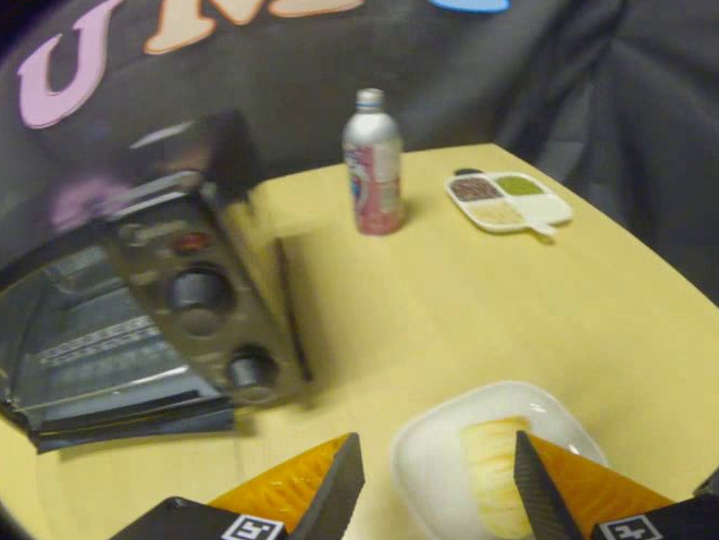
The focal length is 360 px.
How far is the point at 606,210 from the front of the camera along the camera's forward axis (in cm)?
72.4

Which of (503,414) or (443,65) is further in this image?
(443,65)

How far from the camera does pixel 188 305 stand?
0.156 meters

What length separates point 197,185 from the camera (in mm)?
143

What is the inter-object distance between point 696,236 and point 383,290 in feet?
2.212

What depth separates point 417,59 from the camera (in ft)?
1.751

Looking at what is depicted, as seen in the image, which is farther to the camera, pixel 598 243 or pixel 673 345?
pixel 598 243

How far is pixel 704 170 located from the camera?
0.424 m

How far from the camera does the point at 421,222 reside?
46.4 centimetres

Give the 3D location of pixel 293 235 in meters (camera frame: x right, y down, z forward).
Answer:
(-0.092, -0.054, 0.480)

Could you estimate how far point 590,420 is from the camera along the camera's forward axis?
210mm

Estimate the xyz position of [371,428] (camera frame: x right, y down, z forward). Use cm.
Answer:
(0.4, 13.6, 24.7)

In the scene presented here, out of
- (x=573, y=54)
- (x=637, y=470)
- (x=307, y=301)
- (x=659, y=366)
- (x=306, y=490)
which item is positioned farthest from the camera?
(x=573, y=54)

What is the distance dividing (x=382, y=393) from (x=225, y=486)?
0.532 feet

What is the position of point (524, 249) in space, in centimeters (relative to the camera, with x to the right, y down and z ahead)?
(19.4, -3.1, 39.1)

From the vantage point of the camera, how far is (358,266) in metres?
0.408

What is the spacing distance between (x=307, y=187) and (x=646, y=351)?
1.831 ft

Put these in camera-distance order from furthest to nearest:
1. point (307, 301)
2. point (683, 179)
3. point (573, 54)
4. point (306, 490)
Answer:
1. point (573, 54)
2. point (683, 179)
3. point (307, 301)
4. point (306, 490)

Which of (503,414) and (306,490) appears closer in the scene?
(306,490)

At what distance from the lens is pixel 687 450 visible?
6.20 inches

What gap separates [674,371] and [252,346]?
1.172ft

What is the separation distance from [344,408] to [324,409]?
1.6 cm

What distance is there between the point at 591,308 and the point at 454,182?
1.030 ft
